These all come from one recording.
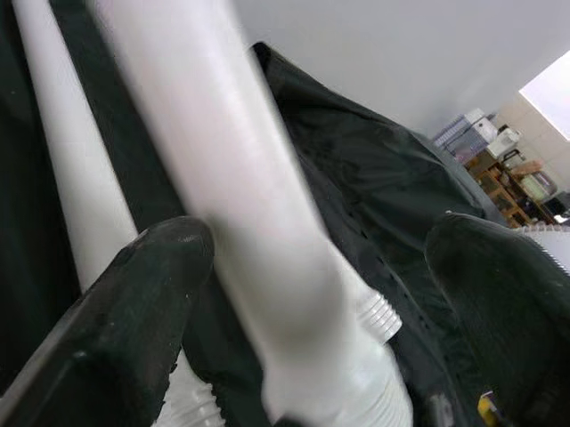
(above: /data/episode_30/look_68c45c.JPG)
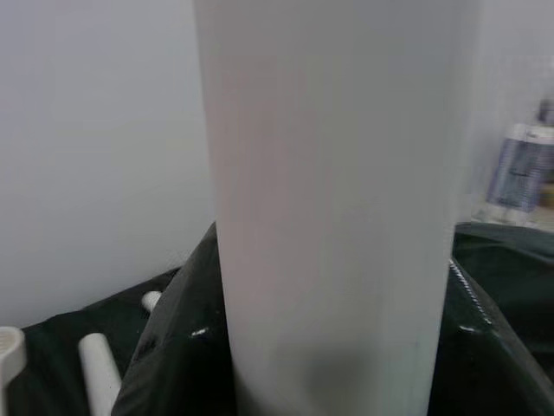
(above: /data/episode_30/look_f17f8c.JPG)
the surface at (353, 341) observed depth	2.2 in.
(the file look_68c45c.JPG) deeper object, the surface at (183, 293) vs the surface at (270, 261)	The surface at (270, 261).
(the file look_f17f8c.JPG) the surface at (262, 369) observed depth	2.3 in.
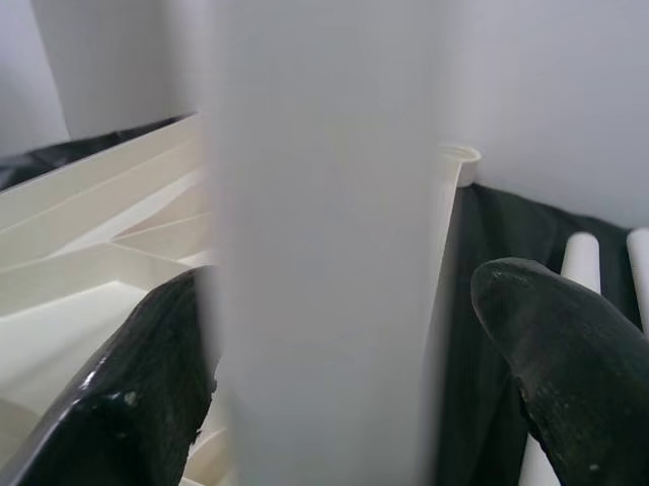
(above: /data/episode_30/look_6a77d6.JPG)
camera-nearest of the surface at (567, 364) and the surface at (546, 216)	The surface at (567, 364).
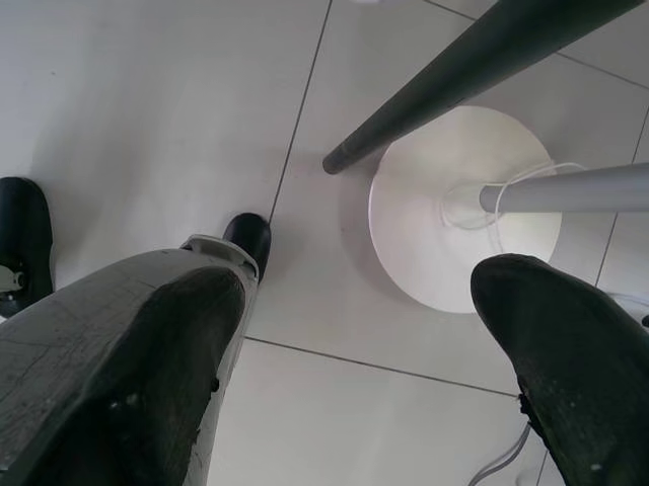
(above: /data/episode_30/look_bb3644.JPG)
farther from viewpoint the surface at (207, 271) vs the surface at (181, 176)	The surface at (181, 176).
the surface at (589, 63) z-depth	25.6 in.
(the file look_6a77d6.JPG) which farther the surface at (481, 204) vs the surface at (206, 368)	The surface at (481, 204).
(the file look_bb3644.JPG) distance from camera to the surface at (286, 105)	23.6 in.
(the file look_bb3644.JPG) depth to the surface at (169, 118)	22.7 in.
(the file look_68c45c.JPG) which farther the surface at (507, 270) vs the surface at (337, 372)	The surface at (337, 372).
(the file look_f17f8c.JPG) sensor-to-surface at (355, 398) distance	2.3 in.
